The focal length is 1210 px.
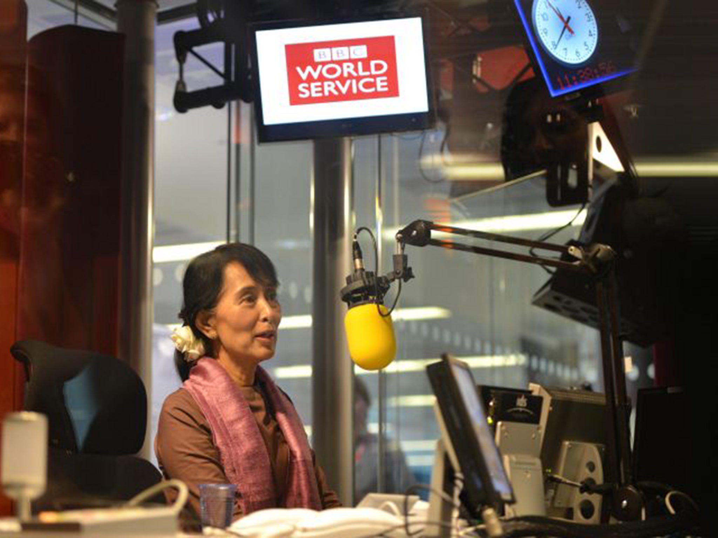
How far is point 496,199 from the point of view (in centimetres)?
646

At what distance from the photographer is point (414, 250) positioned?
647 centimetres

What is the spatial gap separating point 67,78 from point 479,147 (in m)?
2.18

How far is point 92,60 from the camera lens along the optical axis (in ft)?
16.5

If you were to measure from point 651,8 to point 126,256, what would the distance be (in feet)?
8.84

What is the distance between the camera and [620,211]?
515 cm

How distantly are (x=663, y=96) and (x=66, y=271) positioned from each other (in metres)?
2.88

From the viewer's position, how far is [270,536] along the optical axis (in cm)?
216

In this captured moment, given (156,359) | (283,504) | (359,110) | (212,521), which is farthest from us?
(156,359)

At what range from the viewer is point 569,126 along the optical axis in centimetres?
516

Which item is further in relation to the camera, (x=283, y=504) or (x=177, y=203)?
(x=177, y=203)

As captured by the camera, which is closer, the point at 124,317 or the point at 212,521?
the point at 212,521

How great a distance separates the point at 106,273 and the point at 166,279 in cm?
161

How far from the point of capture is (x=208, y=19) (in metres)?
5.61

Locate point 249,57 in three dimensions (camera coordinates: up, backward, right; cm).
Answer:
(92, -527, -48)

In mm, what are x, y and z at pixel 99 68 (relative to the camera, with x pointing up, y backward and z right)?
(844, -5059, -1089)

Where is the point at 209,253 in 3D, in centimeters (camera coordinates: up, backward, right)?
(4, -346, -43)

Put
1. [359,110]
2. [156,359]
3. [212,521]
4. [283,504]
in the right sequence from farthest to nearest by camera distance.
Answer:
[156,359]
[359,110]
[283,504]
[212,521]

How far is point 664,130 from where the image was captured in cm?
582

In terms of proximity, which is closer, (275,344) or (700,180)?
(275,344)

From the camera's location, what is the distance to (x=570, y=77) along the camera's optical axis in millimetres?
4715

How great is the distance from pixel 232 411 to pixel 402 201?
130 inches

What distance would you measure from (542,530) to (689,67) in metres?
3.82
